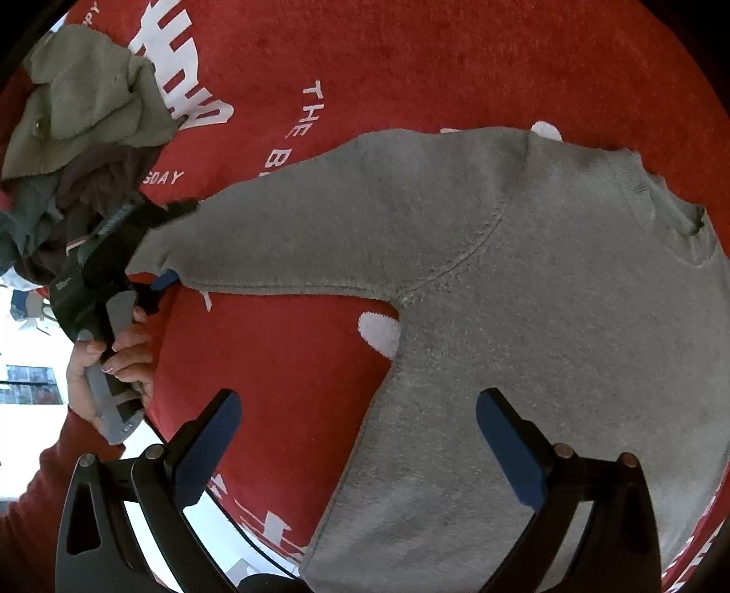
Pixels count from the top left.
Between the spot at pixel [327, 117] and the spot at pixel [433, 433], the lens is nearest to the spot at pixel [433, 433].
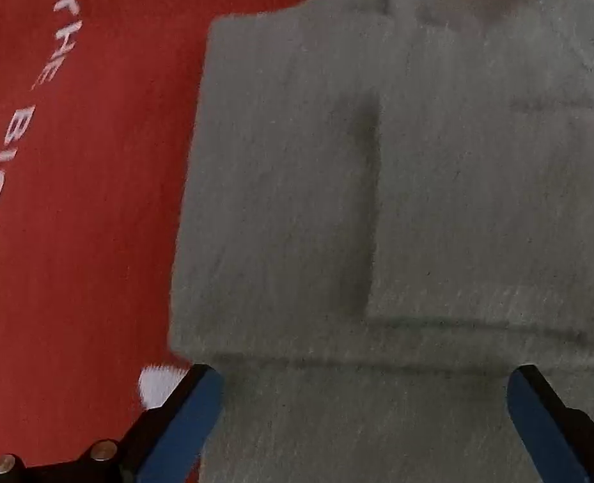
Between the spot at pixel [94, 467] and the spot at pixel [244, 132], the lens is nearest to the spot at pixel [94, 467].
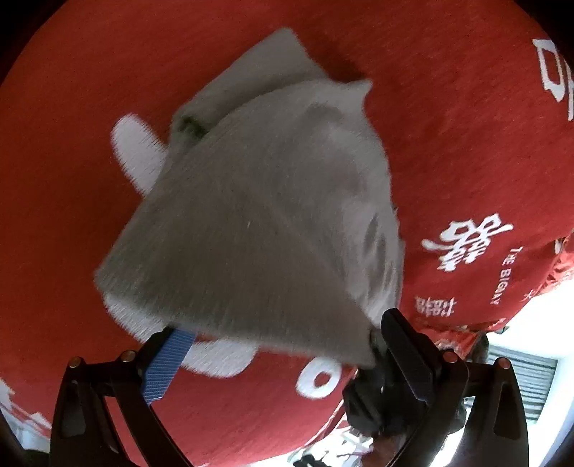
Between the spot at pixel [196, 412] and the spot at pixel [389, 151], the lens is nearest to the spot at pixel [196, 412].
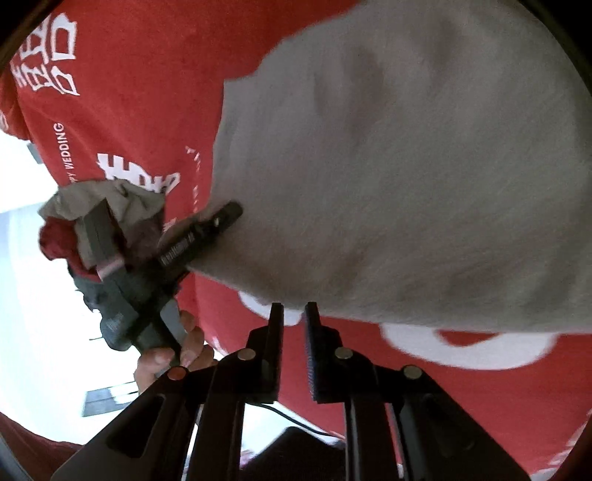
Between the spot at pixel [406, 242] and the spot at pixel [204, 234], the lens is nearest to the spot at pixel [406, 242].
